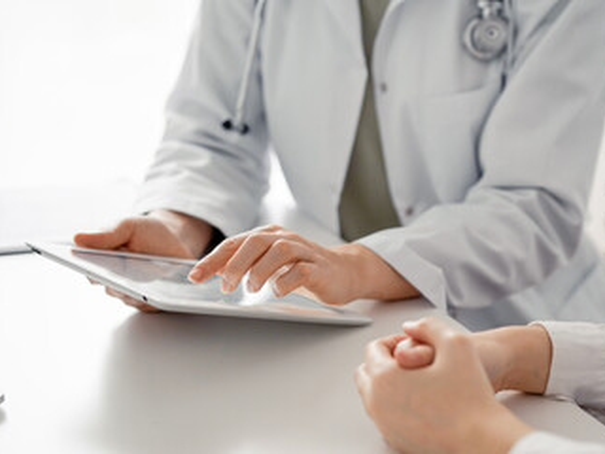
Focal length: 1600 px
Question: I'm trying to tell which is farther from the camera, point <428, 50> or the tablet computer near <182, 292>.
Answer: Point <428, 50>

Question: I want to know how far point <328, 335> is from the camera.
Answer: 105 centimetres

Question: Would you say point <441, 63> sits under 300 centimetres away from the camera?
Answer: Yes

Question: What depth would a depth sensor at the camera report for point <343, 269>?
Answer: 111 centimetres

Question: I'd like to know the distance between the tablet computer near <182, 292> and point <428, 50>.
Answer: 37 centimetres

